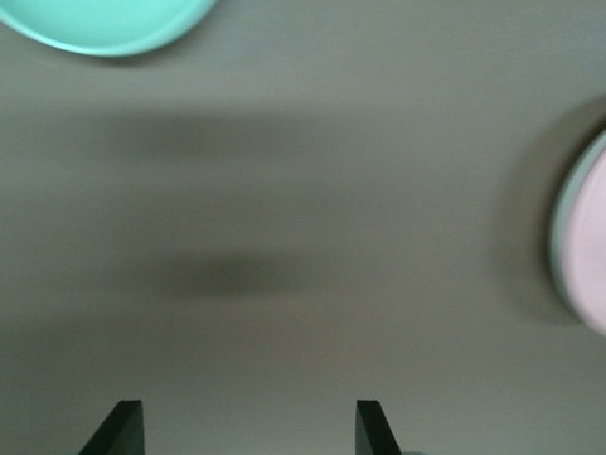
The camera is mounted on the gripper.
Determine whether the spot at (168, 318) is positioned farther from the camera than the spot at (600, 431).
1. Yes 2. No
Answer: 2
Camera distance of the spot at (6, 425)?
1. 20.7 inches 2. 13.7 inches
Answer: 2
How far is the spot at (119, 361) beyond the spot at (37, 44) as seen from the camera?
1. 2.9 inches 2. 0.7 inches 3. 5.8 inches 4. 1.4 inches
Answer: 1
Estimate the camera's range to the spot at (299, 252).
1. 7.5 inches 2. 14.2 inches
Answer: 2
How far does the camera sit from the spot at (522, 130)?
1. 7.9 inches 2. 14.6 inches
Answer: 2
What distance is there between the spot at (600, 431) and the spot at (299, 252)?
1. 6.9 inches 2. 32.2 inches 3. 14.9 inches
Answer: 3
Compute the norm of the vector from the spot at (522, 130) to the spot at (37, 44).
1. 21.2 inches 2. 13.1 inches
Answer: 2
